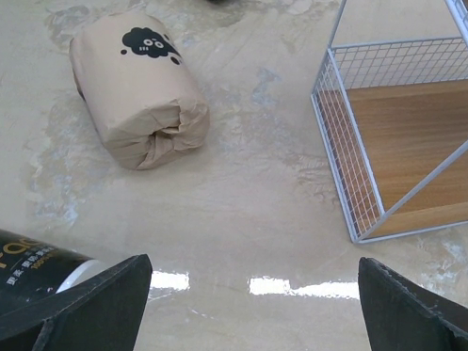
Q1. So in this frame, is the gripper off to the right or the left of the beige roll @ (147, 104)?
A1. Right

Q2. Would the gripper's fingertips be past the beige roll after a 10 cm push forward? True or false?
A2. False

